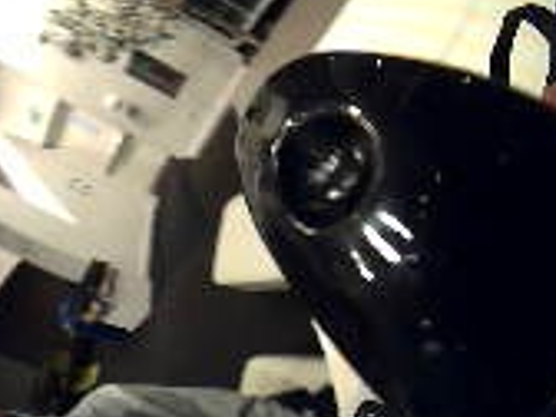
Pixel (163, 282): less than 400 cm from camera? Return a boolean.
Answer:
true
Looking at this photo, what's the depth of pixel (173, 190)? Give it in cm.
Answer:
around 299.0 cm
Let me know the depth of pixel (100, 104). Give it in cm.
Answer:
around 219.6 cm
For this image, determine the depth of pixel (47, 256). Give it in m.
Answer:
around 2.034 m
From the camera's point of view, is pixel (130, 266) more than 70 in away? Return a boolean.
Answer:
true
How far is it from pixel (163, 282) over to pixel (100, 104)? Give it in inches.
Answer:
around 81.9 in
